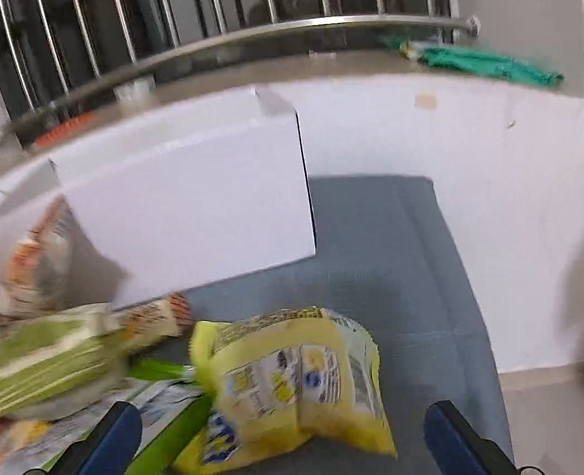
From where the picture was taken, the yellow snack bag at column 290, row 384 is about 13.1 centimetres away.
Along the camera's viewing axis, point column 407, row 118 is 41.7 centimetres out.
The distance from the camera to point column 67, row 237 is 20.6 centimetres.
The Euclidean distance from the yellow snack bag at column 290, row 384 to point column 343, row 51 measures 87.9 centimetres.
Point column 514, row 416 is farther from the camera than point column 207, row 234 by 39.9 centimetres.
The estimated depth of point column 343, row 51 from the camera is 79.8 centimetres.
The depth of point column 435, row 445 is 8.5 centimetres.
The 3D distance between point column 67, row 237 and point column 514, row 416 comes to 97.5 centimetres.
